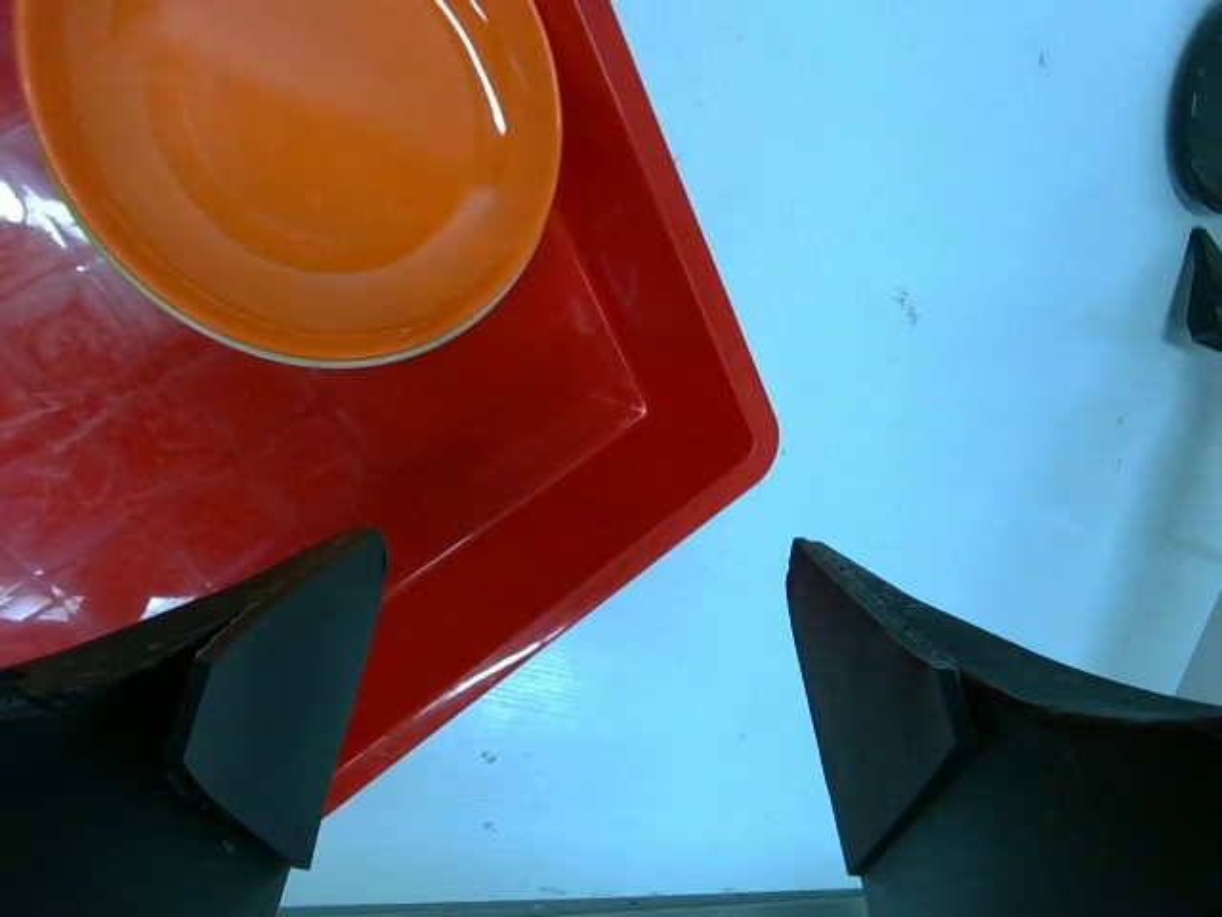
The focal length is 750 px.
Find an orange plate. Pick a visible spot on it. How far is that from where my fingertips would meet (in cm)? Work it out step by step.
Where the fingertips would meet: pixel (580, 549), depth ≈ 14.9 cm
Orange plate: pixel (319, 176), depth ≈ 23.7 cm
Forward = object depth - fingertip depth = 23.7 - 14.9 = 8.8 cm
Right of the fingertips ≈ -8.7 cm
Down from the fingertips ≈ -10.9 cm
Straight-line distance = sqrt(forward^2 + right^2 + down^2) = sqrt(8.8^2 + (-8.7)^2 + (-10.9)^2) = 16.5 cm
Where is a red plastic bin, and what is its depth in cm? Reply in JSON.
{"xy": [531, 459], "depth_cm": 34.0}
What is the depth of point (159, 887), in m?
0.08
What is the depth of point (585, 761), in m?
0.40
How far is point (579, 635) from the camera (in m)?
0.38
